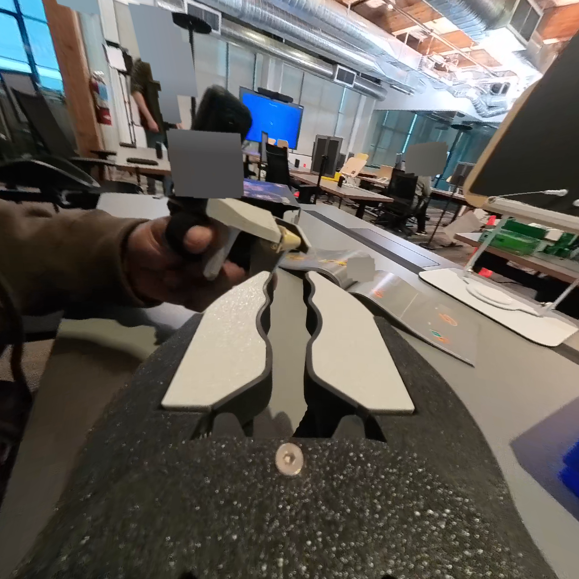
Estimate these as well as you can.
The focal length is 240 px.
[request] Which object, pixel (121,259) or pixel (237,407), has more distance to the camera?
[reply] pixel (121,259)
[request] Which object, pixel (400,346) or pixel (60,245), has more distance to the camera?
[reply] pixel (60,245)
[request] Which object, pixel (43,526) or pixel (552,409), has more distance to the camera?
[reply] pixel (552,409)
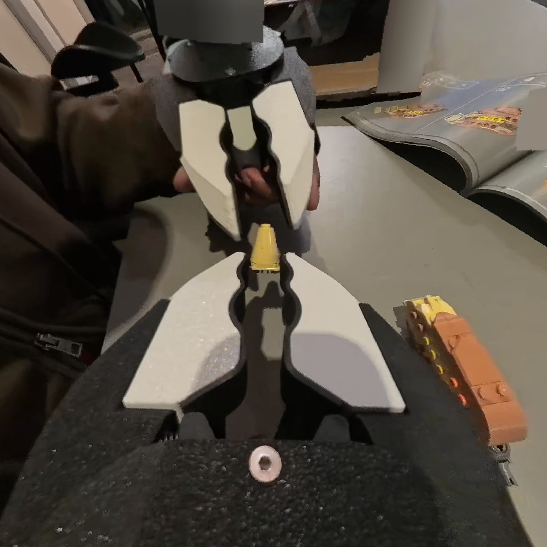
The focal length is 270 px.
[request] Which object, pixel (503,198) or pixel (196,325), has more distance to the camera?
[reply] pixel (503,198)
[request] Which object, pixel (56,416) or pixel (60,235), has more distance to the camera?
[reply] pixel (60,235)
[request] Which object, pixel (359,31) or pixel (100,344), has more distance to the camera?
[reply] pixel (359,31)
